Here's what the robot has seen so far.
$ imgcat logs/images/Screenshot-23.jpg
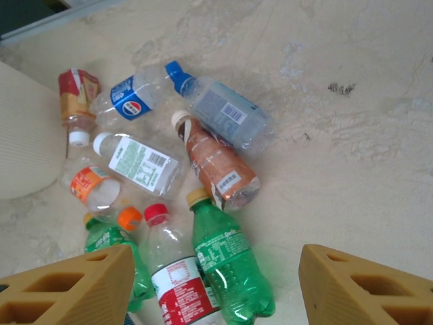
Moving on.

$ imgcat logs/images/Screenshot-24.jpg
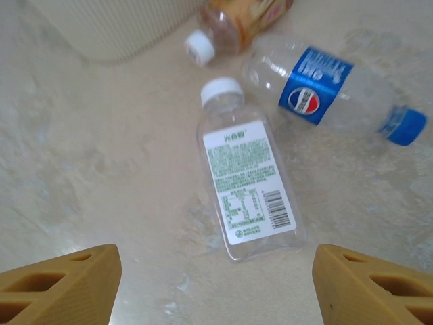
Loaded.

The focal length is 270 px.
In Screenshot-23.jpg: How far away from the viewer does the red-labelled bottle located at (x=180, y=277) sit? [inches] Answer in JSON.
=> {"estimate_in": 11.7}
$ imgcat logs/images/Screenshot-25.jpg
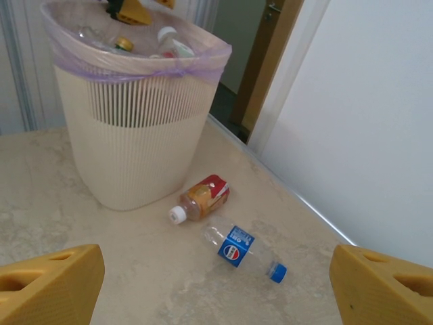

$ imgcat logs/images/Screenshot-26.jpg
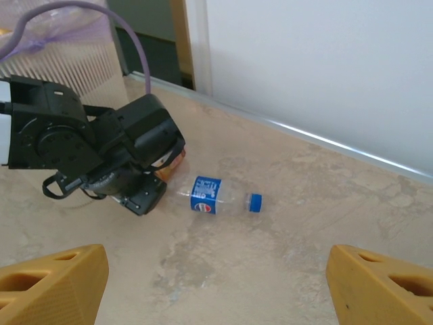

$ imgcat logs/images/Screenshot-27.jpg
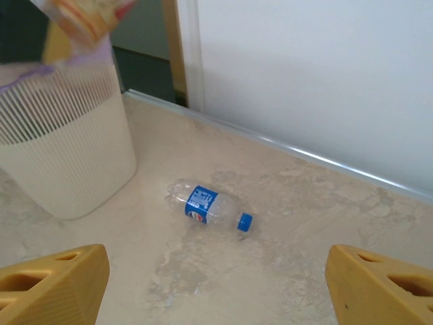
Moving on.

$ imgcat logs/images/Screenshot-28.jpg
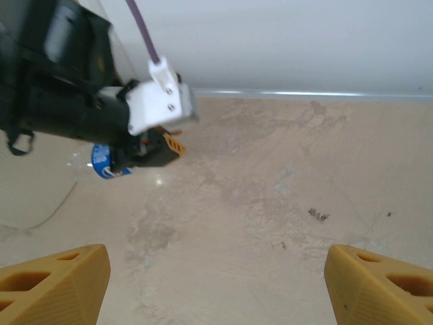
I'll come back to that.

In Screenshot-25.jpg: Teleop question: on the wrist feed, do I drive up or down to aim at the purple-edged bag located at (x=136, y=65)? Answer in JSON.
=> {"estimate": "up"}
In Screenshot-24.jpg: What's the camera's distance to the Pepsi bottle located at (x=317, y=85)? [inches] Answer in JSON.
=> {"estimate_in": 8.5}
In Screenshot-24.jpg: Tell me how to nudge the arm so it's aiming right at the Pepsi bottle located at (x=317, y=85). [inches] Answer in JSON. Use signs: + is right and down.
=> {"right_in": 3.2, "down_in": -1.2}
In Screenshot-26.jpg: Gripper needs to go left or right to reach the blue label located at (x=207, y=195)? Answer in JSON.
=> {"estimate": "left"}
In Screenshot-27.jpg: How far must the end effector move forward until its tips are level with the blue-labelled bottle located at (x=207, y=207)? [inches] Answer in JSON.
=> {"estimate_in": 12.0}
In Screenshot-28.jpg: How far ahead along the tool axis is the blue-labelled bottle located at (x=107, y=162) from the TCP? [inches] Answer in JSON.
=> {"estimate_in": 8.7}
